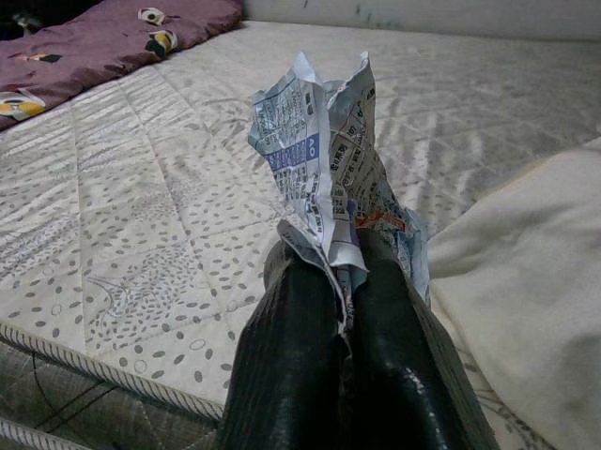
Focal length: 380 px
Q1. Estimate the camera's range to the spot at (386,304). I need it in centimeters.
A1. The depth is 6.2 centimeters.

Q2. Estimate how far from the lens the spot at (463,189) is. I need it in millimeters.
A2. Close to 455 millimeters.

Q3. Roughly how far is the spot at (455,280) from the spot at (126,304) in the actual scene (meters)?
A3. About 0.257 meters apart.

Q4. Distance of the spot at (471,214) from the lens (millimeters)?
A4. That's 276 millimeters.

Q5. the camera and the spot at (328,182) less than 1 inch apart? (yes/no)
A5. No.

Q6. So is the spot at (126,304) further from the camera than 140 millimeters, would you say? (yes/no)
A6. Yes.

